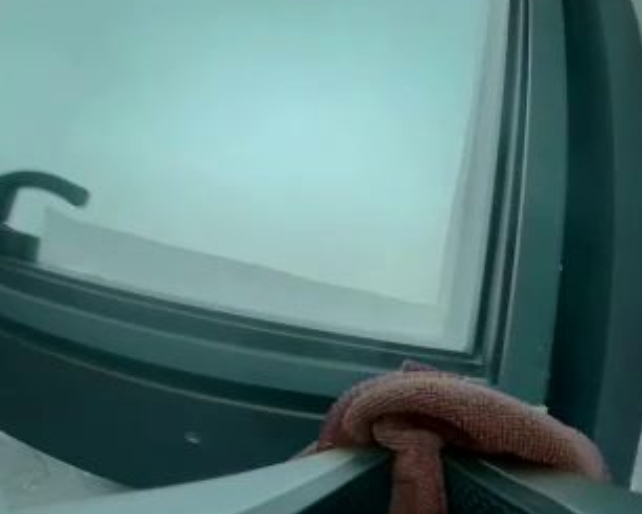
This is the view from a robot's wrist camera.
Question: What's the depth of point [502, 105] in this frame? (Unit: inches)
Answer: 7.8 inches.

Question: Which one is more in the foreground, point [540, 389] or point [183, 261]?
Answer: Point [540, 389].

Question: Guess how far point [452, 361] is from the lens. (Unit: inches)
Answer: 6.2 inches.

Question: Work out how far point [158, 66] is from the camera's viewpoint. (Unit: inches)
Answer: 10.7 inches.

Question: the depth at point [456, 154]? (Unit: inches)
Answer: 9.7 inches.

